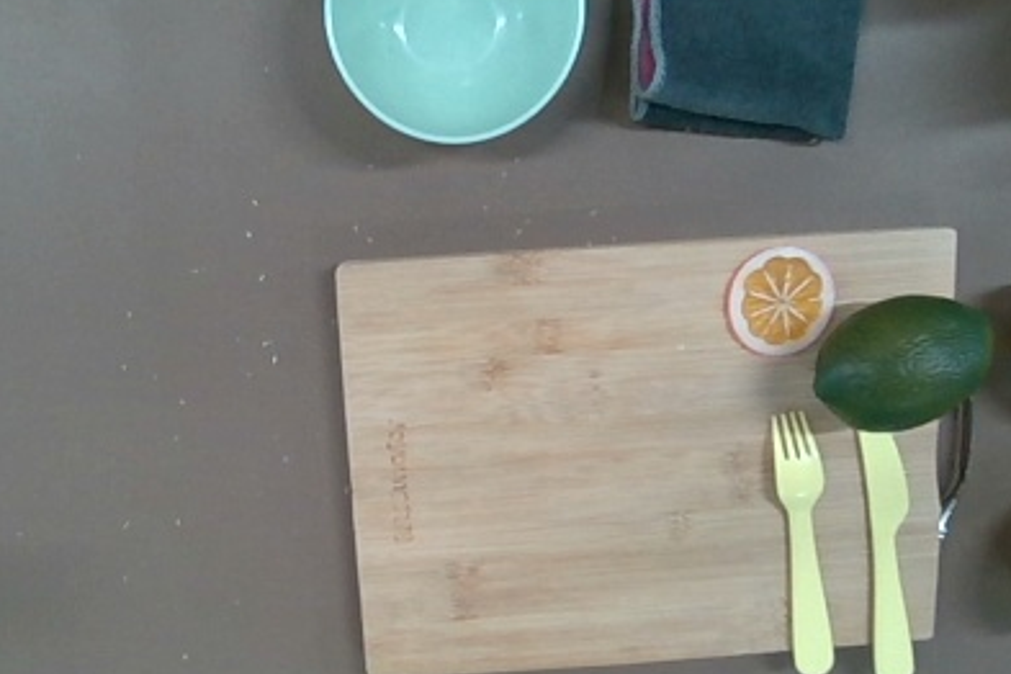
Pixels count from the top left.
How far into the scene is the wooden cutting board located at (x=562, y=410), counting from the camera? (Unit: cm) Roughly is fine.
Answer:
54 cm
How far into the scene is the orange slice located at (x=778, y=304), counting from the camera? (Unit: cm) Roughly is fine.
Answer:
53 cm
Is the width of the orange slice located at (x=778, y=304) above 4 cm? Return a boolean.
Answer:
true
